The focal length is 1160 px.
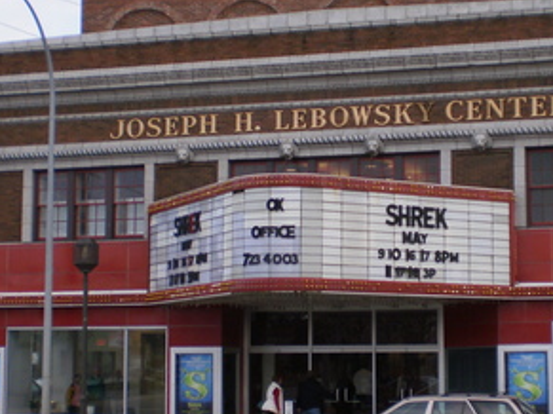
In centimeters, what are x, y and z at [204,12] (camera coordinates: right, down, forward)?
(-230, -624, 3753)

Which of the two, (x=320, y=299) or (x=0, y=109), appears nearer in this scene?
(x=320, y=299)

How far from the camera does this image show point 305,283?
77.0 feet

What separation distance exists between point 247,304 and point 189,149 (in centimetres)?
405

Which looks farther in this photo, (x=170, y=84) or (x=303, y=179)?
(x=170, y=84)

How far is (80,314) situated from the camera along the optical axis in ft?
93.8

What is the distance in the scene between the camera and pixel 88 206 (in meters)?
29.2

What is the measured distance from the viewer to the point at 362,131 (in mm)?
26789

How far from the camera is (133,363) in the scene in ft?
92.4

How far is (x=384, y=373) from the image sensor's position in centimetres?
2665

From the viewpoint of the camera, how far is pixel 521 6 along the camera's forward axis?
26.1 m

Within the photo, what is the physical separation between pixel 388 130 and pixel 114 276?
7.52 m

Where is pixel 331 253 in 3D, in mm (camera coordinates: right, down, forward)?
(1129, 953, 23752)

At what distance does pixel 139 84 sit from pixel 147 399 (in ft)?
24.9

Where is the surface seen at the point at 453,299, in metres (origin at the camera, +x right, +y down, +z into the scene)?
(3.81, 1.99, 24.86)

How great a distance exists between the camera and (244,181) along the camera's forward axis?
23985mm

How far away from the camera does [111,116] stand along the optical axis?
2897 cm

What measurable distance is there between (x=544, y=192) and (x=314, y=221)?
5569 mm

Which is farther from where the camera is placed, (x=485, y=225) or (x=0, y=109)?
(x=0, y=109)

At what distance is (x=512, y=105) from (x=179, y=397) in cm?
1029

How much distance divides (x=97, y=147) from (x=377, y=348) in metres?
8.47
